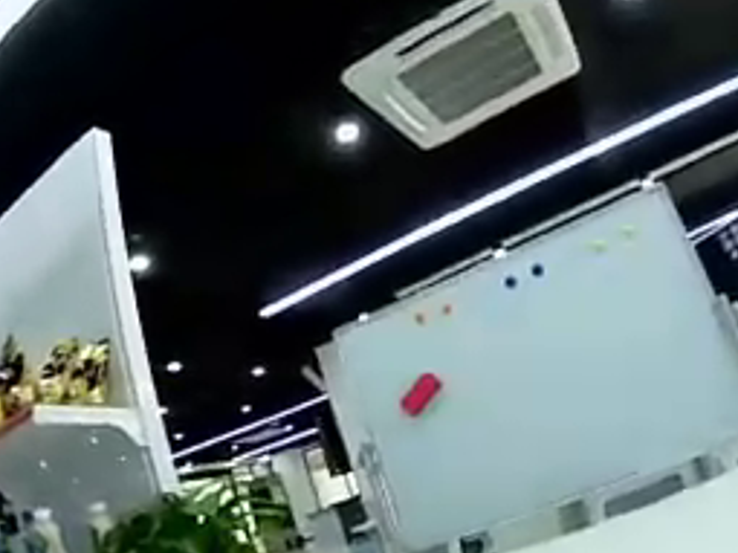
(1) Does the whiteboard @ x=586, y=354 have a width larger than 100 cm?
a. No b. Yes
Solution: a.
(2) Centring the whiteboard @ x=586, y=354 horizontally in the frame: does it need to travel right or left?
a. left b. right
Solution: a.
